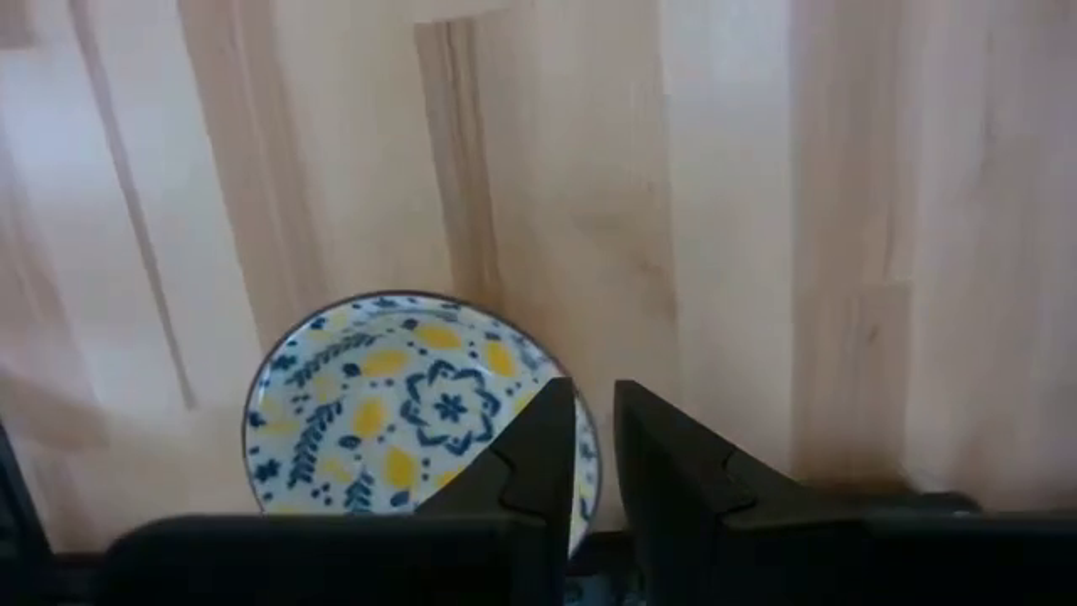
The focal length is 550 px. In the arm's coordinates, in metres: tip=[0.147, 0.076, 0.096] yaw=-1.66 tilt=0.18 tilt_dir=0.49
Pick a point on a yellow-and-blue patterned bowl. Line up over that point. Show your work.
Yellow-and-blue patterned bowl: pixel (396, 419)
Where the gripper would land: (595, 296)
Gap right in the image ~ -0.078 m
Gap up in the image ~ -0.049 m
Image right, in the arm's axes = (cos(yaw), sin(yaw)) = (cos(-1.66), sin(-1.66)) = (-0.089, -0.996)
Image up, in the arm's axes = (-sin(yaw), cos(yaw)) = (0.996, -0.089)
Move = gap right * image right + gap up * image up = -0.078 * (-0.089, -0.996) + (-0.049) * (0.996, -0.089) = (-0.042, 0.082) m
Goal = tip + move = (0.147, 0.076) + (-0.042, 0.082) = (0.105, 0.158) m
Length of the move = sqrt((-0.042)**2 + 0.082**2) = 0.092 m
Lined up before moving (within 0.02 m)? 0.092 >= 0.02, so no
